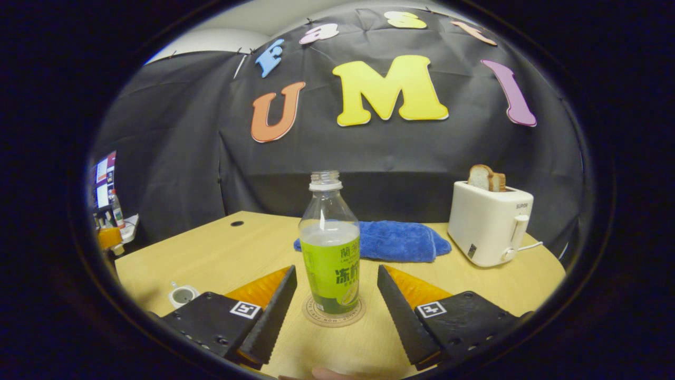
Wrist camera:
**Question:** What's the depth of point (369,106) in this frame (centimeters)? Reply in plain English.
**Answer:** Relative to the camera, point (369,106) sits at a depth of 49.0 centimeters.

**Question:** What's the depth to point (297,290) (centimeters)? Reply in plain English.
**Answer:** Point (297,290) sits 23.9 centimeters from the camera.

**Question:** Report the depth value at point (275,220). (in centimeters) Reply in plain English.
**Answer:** Measured from the camera, point (275,220) is 63.7 centimeters away.

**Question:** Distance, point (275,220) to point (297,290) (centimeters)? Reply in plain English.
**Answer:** In the real scene, point (275,220) and point (297,290) are separated by 44.3 centimeters, point to point.

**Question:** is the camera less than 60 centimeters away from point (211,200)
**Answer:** No.

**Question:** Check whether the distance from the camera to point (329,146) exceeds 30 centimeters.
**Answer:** Yes.

